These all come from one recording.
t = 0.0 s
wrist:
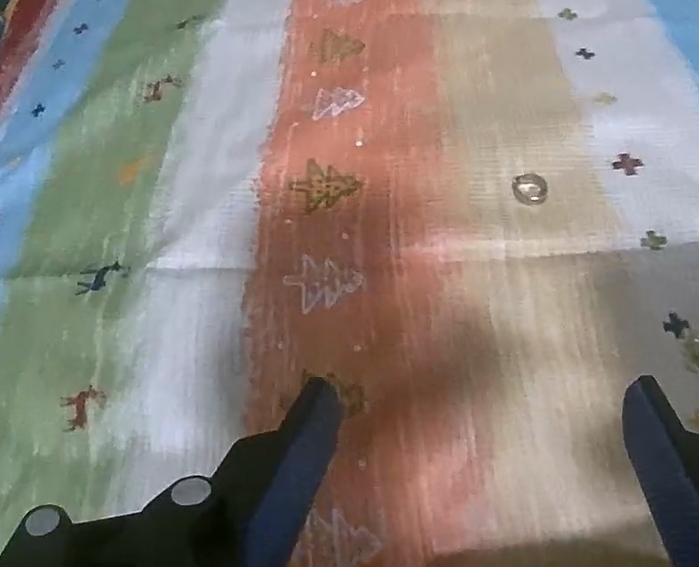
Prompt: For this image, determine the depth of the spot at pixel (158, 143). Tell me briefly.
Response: Somewhere near 360 mm.

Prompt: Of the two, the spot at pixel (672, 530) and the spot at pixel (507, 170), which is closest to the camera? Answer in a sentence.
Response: The spot at pixel (672, 530) is in front.

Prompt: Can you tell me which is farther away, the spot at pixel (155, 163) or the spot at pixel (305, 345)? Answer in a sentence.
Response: The spot at pixel (155, 163) is more distant.

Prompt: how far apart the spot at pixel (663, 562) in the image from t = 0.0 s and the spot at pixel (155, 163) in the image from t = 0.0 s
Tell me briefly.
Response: Straight line: 379 mm.

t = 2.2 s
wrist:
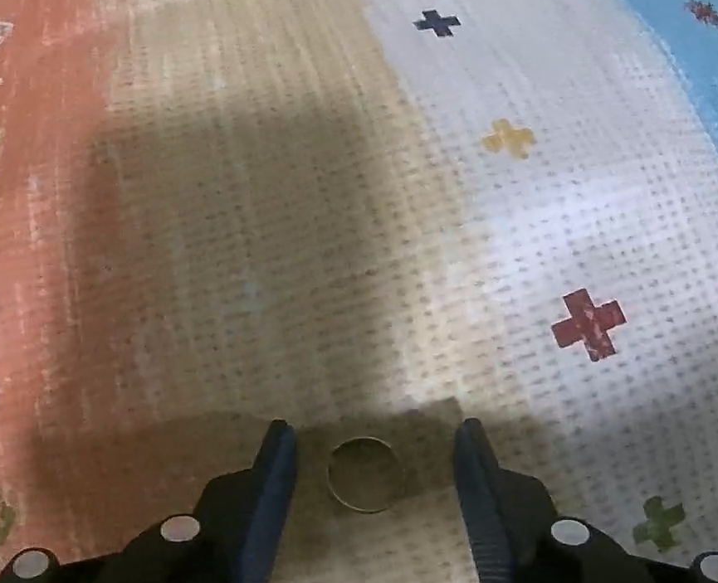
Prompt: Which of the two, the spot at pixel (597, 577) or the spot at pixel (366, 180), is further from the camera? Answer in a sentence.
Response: The spot at pixel (366, 180) is further.

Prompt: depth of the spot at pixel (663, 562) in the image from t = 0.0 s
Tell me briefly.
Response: Somewhere near 202 mm.

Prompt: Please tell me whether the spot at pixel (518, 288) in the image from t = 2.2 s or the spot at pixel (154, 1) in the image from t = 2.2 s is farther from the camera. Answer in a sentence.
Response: The spot at pixel (154, 1) in the image from t = 2.2 s is further.

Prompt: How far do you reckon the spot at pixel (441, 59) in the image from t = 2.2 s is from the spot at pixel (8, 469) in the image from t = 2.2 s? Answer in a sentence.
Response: It comes to 181 mm.

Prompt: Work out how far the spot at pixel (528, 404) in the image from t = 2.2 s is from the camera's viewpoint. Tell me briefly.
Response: Around 118 mm.

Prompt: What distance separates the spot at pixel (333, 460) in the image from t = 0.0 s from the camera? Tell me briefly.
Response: Somewhere near 245 mm.

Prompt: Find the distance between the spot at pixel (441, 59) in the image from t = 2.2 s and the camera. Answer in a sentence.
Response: The depth is 155 mm.

